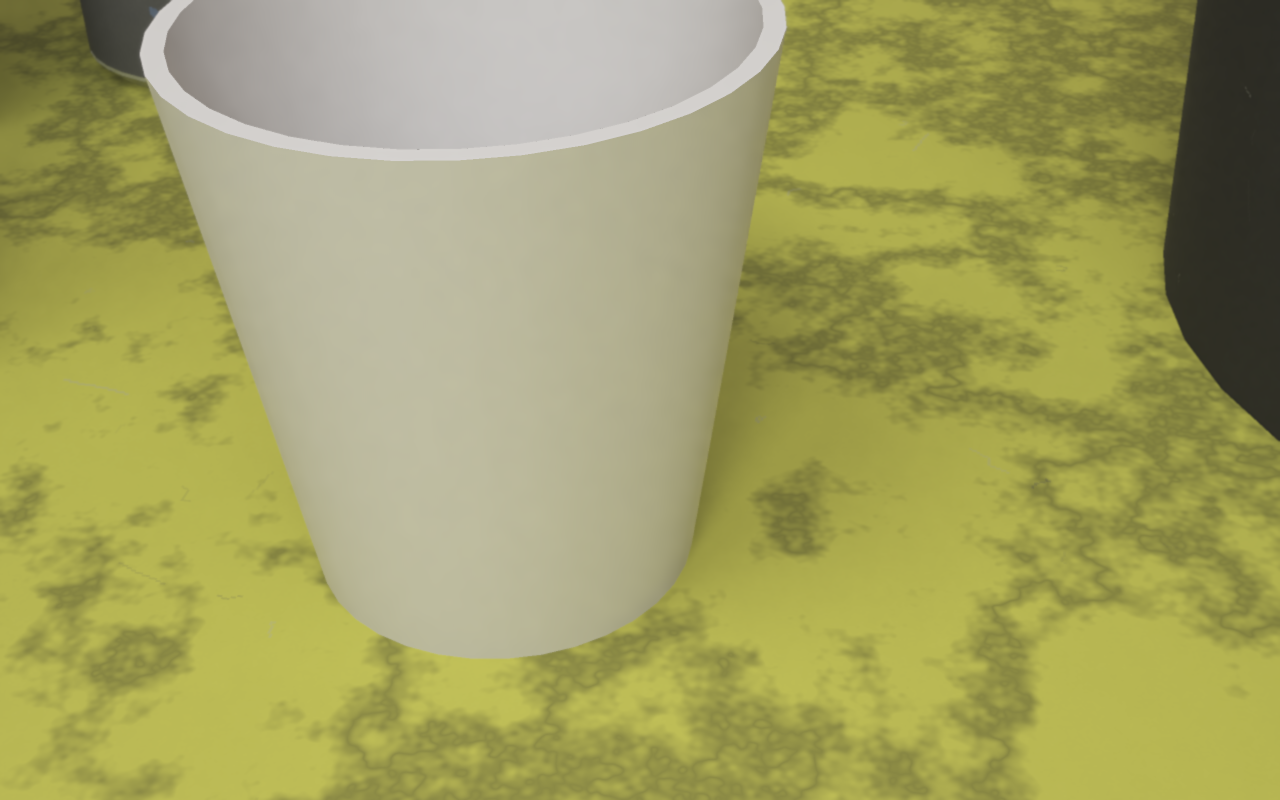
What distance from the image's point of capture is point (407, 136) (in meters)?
0.279

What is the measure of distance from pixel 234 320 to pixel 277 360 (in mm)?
13

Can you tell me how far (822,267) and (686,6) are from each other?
0.104 metres

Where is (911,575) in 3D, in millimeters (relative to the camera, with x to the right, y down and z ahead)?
(42, 27, 273)

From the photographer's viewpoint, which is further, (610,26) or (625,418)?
(610,26)

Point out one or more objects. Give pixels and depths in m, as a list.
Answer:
- cup (479, 287): 0.212 m

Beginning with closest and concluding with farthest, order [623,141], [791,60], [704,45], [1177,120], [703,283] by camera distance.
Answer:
[623,141]
[703,283]
[704,45]
[1177,120]
[791,60]

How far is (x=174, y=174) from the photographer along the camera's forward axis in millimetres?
395

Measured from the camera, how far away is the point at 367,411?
0.229 meters

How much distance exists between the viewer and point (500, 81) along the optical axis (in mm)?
279

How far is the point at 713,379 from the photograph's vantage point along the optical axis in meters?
0.252

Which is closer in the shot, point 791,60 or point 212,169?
point 212,169

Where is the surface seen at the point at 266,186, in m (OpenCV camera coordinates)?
(-0.045, -0.026, 0.209)

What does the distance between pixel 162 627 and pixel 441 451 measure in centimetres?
6.5

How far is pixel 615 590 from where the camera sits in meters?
0.258

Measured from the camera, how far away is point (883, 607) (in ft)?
0.876

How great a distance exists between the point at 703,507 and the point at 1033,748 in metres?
0.071

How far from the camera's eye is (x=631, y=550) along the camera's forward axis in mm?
254
